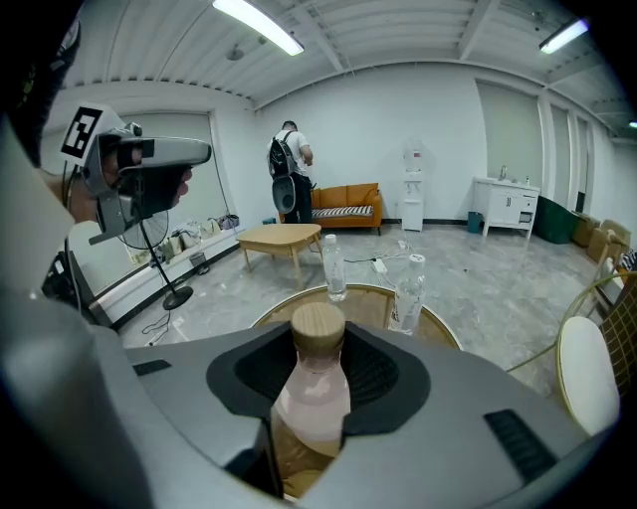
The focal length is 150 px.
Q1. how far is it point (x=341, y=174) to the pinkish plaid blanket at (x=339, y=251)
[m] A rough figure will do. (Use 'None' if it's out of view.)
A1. None

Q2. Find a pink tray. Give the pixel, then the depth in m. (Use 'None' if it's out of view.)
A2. None

